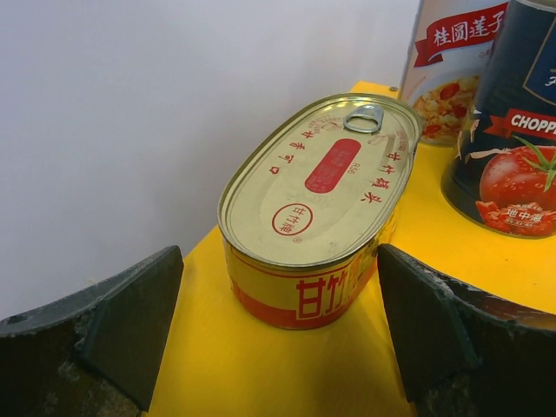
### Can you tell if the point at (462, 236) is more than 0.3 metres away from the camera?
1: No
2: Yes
1: No

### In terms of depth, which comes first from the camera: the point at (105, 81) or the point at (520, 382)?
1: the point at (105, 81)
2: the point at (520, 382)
2: the point at (520, 382)

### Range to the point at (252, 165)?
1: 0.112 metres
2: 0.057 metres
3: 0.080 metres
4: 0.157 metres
4: 0.157 metres

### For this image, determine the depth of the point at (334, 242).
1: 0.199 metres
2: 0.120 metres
2: 0.120 metres

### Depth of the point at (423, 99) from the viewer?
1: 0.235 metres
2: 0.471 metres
1: 0.235 metres

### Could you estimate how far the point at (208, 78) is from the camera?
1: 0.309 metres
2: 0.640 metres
1: 0.309 metres

